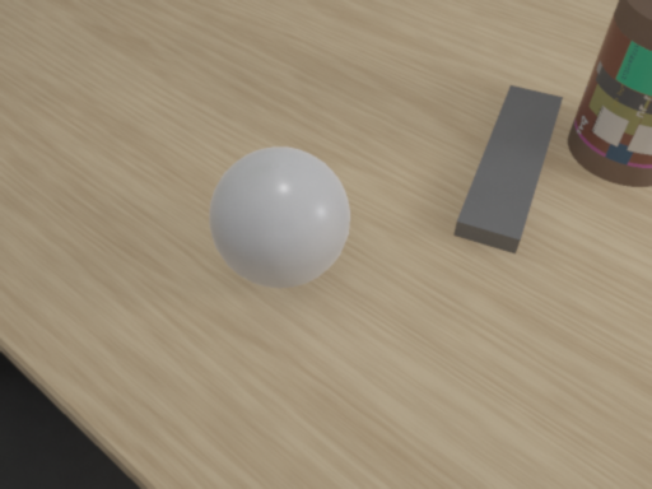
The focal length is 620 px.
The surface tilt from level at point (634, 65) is 90°.
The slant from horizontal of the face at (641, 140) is 90°.
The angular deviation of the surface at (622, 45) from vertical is 0°.
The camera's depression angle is 50°.
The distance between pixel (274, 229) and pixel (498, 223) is 13 centimeters.
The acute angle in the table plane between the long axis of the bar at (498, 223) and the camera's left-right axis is 67°.
